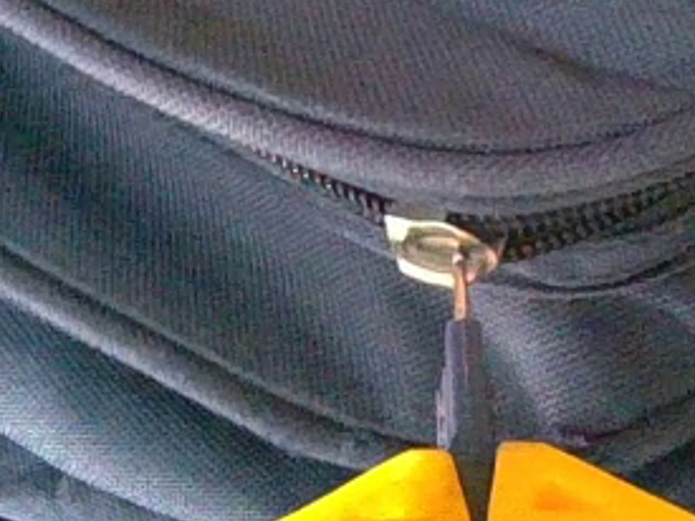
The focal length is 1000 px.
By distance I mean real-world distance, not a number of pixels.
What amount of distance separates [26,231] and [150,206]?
0.77 inches

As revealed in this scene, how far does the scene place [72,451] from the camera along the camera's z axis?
170 millimetres

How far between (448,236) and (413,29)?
34mm

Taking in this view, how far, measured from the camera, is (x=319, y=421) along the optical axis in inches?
5.81

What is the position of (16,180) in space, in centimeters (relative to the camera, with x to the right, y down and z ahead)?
(-5.2, -1.3, 16.5)

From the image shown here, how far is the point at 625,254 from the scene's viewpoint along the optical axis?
13.5 centimetres

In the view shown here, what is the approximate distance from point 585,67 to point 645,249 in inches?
1.04

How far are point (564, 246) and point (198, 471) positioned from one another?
0.221ft

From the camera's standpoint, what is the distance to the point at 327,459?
146 millimetres

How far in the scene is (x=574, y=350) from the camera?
140 millimetres

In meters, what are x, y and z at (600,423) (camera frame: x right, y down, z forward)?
(0.036, 0.023, 0.142)

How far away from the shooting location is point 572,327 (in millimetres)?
140

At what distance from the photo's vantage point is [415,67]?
0.452 ft

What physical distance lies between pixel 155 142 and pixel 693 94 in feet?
0.283

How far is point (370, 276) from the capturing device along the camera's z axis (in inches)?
5.98

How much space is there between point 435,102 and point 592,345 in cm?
4.1

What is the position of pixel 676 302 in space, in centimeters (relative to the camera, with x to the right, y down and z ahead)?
(4.7, 0.6, 14.1)

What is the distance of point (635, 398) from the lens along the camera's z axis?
14.3 cm
